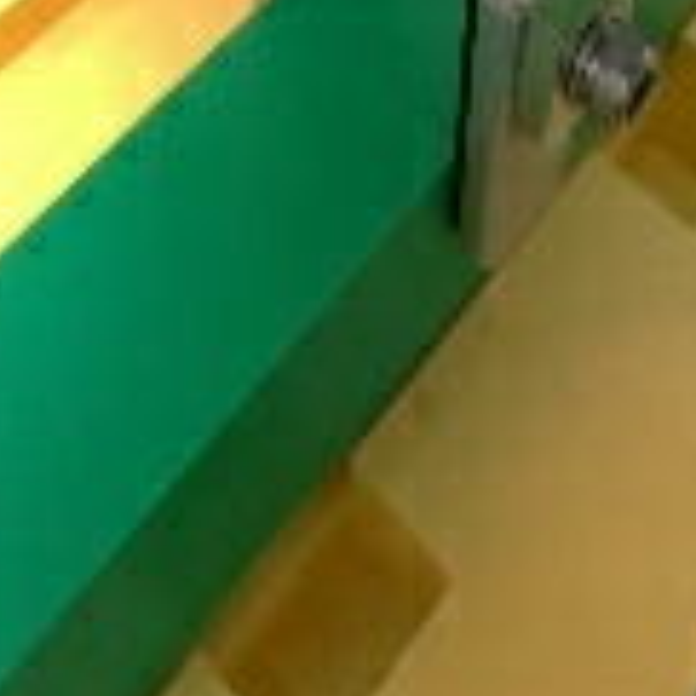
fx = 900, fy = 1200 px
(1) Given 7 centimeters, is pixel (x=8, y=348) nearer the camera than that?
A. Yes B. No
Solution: B. No
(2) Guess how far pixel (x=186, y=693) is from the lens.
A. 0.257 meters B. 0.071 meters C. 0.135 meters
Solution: C. 0.135 meters
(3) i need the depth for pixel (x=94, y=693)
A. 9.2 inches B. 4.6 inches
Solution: B. 4.6 inches
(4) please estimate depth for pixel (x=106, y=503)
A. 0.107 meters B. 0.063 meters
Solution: A. 0.107 meters
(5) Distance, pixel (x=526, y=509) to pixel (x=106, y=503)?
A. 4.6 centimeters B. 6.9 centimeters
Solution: B. 6.9 centimeters
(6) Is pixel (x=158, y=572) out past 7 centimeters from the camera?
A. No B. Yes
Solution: B. Yes
